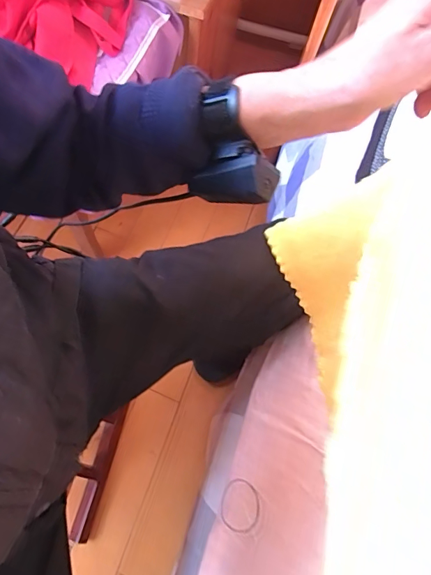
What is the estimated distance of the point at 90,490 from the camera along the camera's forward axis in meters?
0.80

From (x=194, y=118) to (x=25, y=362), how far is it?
0.658 ft

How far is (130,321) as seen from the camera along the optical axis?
0.47 meters

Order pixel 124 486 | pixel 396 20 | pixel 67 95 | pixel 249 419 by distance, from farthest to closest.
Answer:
pixel 124 486, pixel 249 419, pixel 67 95, pixel 396 20

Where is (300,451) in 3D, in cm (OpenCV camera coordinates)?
(8.5, 16.3, 46.6)

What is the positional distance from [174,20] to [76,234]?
47.1 centimetres

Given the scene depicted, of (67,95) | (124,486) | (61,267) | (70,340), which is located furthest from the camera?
(124,486)

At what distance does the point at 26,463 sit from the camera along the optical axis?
0.867 feet

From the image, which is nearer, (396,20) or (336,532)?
(396,20)

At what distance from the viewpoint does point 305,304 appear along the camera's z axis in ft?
1.60

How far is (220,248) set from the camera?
0.51 meters

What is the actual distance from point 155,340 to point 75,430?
0.392 ft

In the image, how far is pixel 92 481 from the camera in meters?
0.81

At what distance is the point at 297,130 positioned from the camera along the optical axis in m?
0.29

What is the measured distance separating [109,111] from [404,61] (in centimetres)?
21.2

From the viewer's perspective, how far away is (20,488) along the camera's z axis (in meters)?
0.26

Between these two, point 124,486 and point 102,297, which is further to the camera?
point 124,486

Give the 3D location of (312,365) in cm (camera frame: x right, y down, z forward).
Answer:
(10.8, 8.3, 49.9)

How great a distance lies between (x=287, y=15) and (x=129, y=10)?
0.71 metres

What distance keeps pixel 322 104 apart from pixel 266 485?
1.258 feet

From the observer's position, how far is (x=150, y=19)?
2.213ft

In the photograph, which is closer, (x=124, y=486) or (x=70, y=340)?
(x=70, y=340)

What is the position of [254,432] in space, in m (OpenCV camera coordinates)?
(0.041, 0.161, 0.508)
